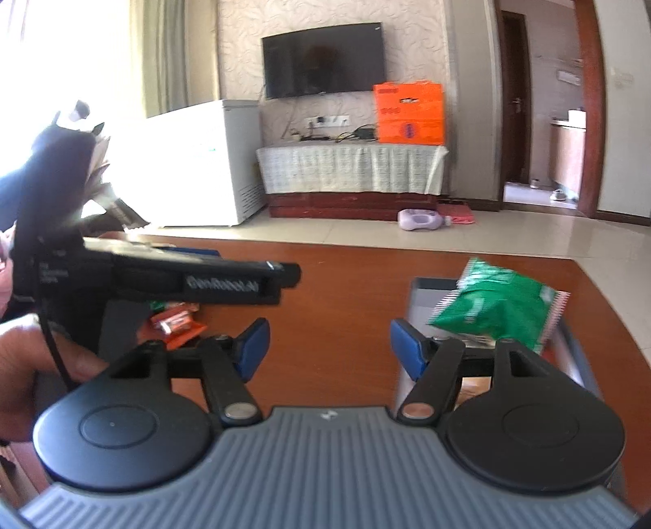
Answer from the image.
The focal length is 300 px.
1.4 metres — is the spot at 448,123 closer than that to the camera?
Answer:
nope
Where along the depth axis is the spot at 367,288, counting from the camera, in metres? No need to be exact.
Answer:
0.39 metres
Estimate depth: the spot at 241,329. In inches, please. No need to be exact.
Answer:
13 inches
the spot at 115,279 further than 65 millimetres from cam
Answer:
yep
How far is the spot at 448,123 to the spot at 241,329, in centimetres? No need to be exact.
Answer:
203 centimetres
